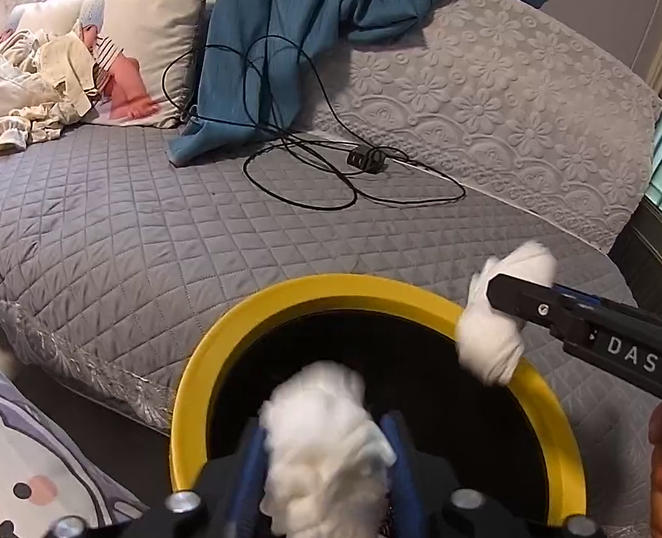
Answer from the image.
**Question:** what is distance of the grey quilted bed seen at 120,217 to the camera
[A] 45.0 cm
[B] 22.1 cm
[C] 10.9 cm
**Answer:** [A] 45.0 cm

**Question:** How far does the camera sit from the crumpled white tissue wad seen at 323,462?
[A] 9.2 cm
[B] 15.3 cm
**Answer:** [A] 9.2 cm

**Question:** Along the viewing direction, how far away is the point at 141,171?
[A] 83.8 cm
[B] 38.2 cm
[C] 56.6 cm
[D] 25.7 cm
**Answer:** [C] 56.6 cm

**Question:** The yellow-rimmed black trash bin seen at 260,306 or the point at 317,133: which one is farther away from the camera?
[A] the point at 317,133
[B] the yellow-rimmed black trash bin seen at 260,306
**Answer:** [A] the point at 317,133

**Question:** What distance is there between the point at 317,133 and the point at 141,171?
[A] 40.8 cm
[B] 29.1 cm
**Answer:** [A] 40.8 cm

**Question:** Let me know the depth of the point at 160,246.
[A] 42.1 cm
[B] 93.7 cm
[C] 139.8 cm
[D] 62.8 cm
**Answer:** [A] 42.1 cm

